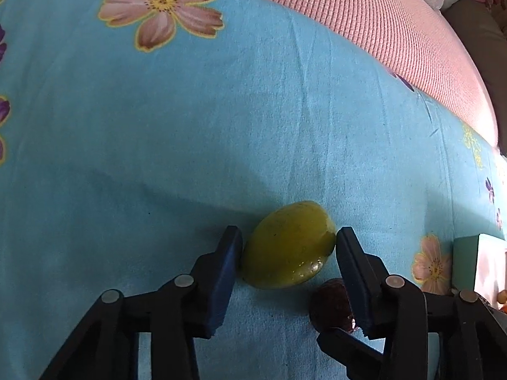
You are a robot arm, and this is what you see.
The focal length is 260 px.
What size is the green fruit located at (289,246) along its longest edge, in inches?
Looks like 2.0 inches.
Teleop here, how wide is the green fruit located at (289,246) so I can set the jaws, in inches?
My estimate is 1.4 inches.
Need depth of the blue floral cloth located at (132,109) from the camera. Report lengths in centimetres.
The depth is 11.1 centimetres.
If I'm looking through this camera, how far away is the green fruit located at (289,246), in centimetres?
About 10.7 centimetres from the camera.
